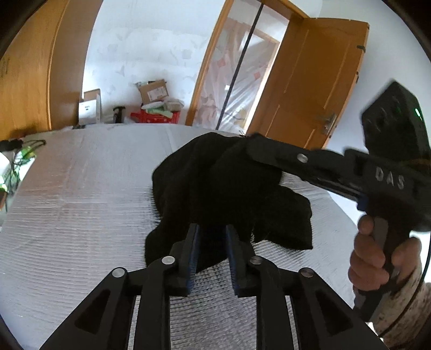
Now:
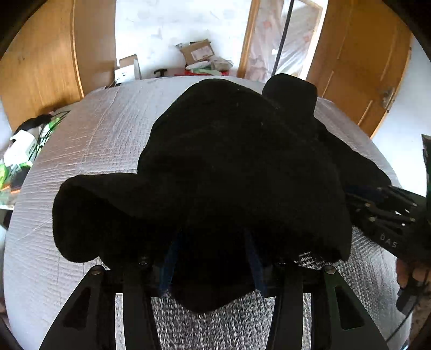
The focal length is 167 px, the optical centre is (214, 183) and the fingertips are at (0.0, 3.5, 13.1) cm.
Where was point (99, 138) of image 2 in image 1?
[73, 177]
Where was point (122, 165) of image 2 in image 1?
[92, 200]
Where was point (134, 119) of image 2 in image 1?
[98, 165]
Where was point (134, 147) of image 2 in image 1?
[99, 188]
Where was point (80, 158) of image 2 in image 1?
[59, 192]
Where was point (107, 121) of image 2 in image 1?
[77, 164]
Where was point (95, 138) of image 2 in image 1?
[69, 177]
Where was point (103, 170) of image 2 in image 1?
[78, 202]
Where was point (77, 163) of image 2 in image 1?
[58, 195]
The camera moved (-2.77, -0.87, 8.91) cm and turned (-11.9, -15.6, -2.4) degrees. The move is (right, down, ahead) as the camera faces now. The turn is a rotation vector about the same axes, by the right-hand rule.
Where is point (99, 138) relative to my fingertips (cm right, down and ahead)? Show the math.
In image 1: (73, 177)
Lens distortion: too large to triangulate
Estimated depth ≈ 18.3 cm
Right of the camera ≈ -15.8 cm
Down from the camera ≈ -6.1 cm
Offset = (right, down, depth) − fingertips = (-15.8, -6.1, 18.3) − (0.0, 3.5, 13.1) = (-15.8, -9.6, 5.2) cm
If I closed now, would that point be between the fingertips? no
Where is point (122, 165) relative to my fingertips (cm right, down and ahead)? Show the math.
In image 1: (92, 200)
Lens distortion: too large to triangulate
Estimated depth ≈ 15.9 cm
Right of the camera ≈ -9.9 cm
Down from the camera ≈ -1.9 cm
Offset = (right, down, depth) − fingertips = (-9.9, -1.9, 15.9) − (0.0, 3.5, 13.1) = (-9.9, -5.4, 2.8) cm
If I closed now, would that point be between the fingertips? no
